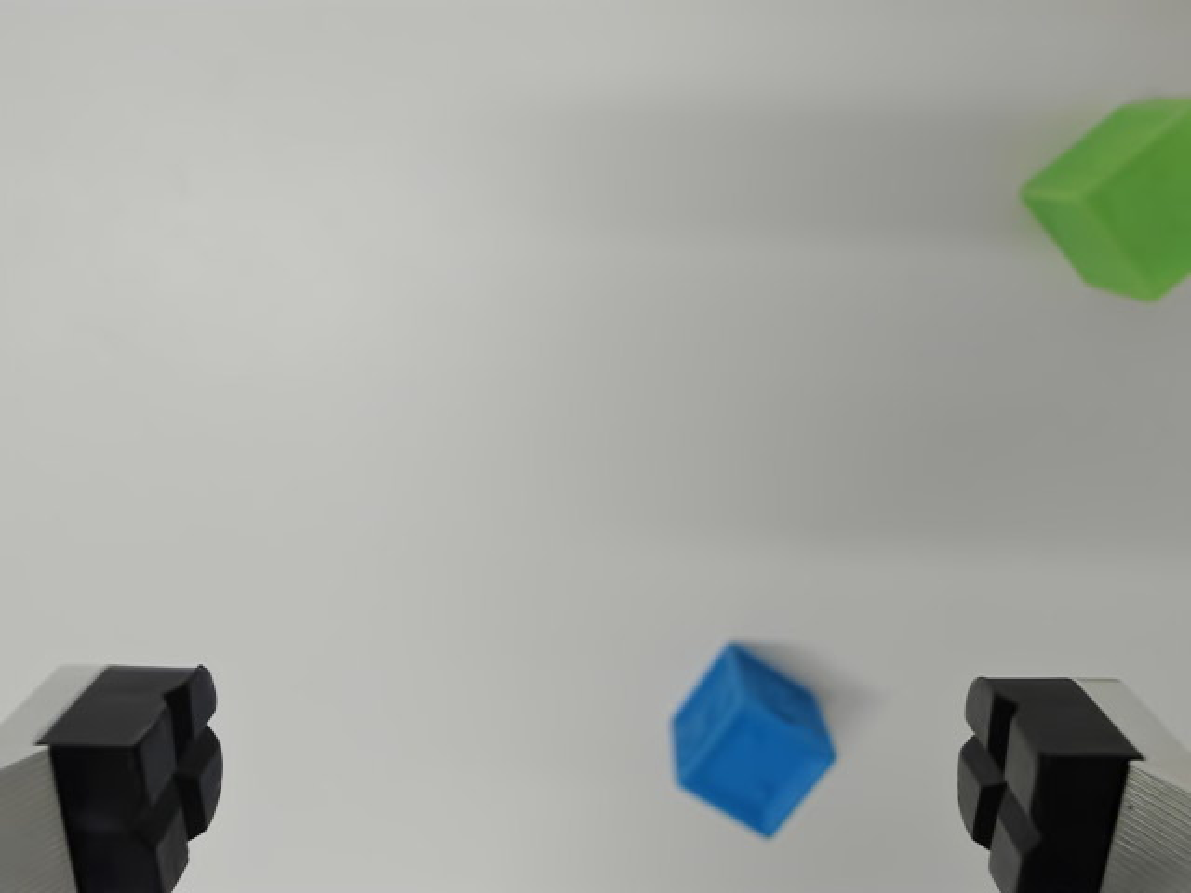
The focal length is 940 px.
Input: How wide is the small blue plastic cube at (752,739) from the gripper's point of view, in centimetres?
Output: 7.4
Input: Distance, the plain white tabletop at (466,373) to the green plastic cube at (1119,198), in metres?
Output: 0.276
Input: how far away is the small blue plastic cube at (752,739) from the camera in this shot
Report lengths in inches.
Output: 17.0
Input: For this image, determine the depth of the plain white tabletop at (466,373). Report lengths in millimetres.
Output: 433
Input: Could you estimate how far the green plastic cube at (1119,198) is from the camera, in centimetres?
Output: 35.9
